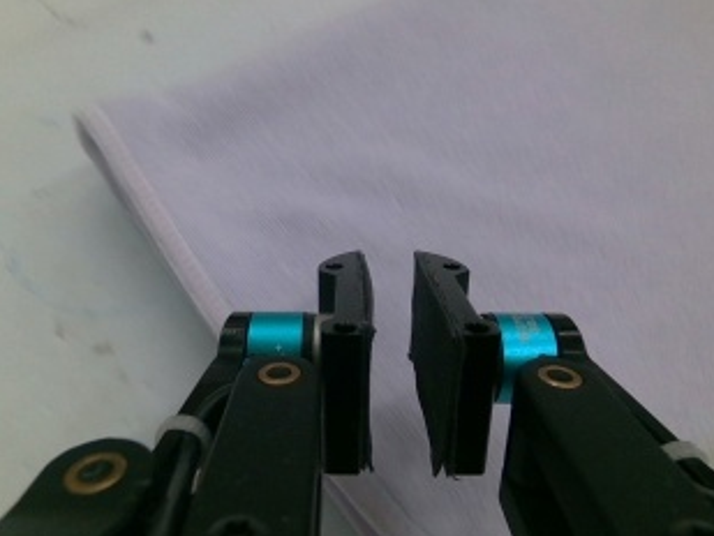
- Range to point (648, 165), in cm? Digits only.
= 18.3
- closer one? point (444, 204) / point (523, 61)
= point (444, 204)
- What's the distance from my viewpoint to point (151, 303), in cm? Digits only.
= 14.5
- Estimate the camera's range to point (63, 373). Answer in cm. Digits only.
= 13.3
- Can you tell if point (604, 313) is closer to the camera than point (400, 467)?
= no
